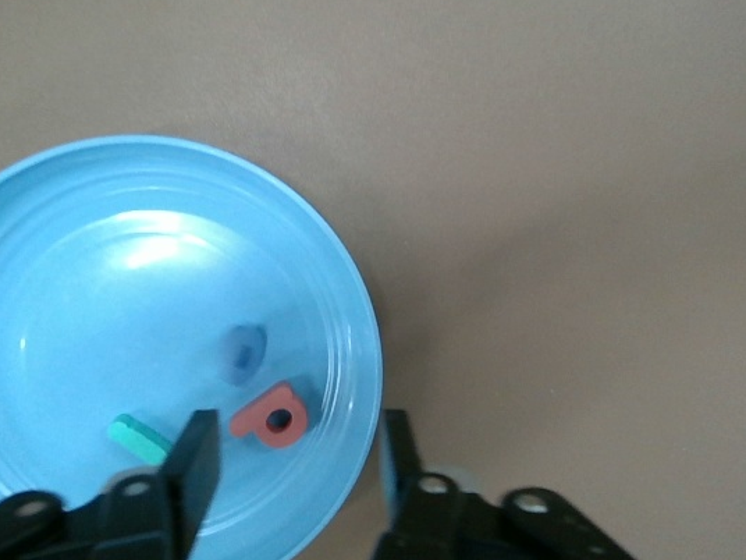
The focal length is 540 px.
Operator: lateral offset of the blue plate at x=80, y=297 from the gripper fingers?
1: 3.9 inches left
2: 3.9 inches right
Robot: 1
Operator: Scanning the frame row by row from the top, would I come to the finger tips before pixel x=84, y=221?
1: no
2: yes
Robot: 1
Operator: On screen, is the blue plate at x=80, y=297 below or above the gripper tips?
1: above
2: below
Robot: 1
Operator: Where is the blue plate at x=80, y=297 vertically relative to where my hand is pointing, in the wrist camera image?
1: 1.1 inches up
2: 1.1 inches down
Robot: 1
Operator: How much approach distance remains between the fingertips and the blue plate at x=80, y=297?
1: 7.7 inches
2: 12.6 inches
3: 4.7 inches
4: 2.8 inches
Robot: 4
